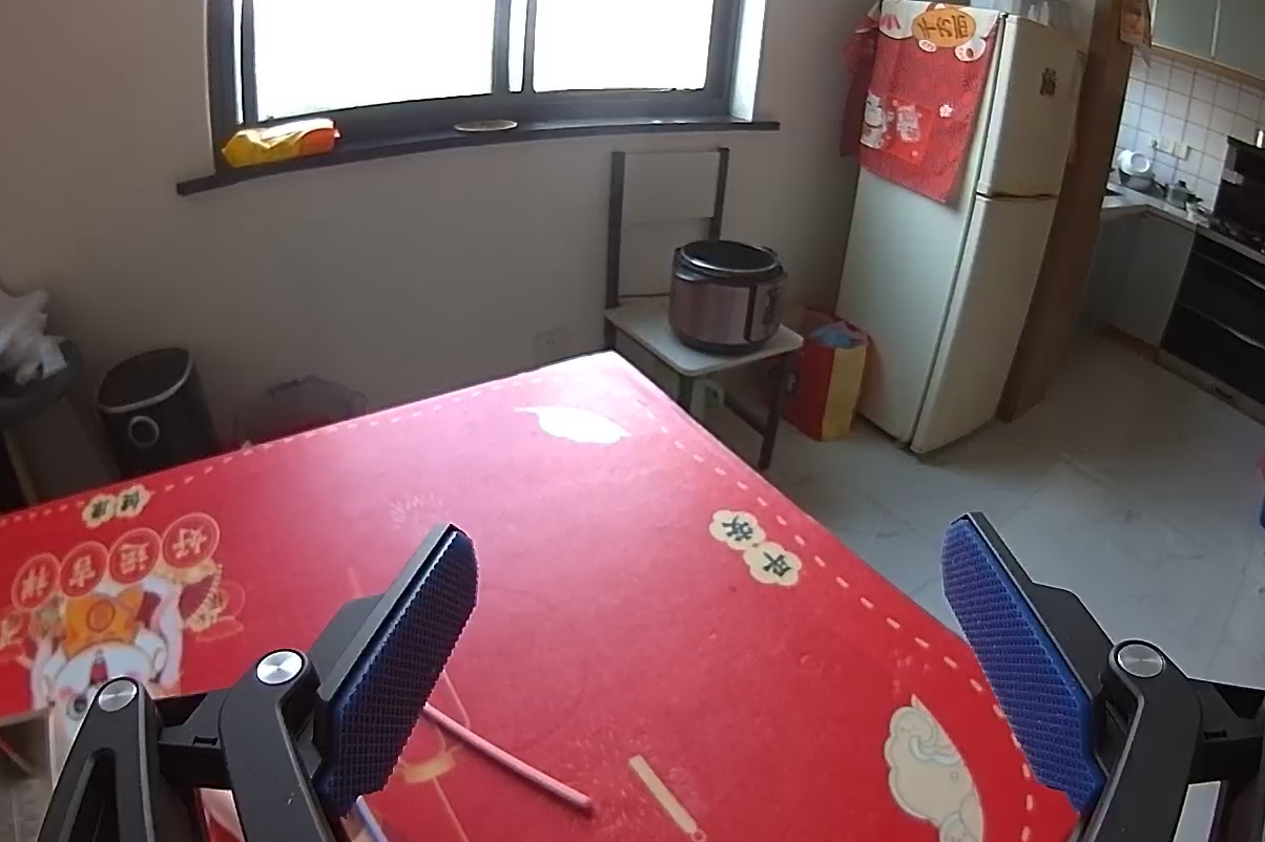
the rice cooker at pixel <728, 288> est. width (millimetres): 258
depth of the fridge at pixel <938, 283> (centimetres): 176
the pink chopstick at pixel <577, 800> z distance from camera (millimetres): 354
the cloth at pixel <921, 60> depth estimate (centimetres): 161
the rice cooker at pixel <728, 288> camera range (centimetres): 145
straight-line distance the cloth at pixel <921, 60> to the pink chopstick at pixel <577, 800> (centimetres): 183
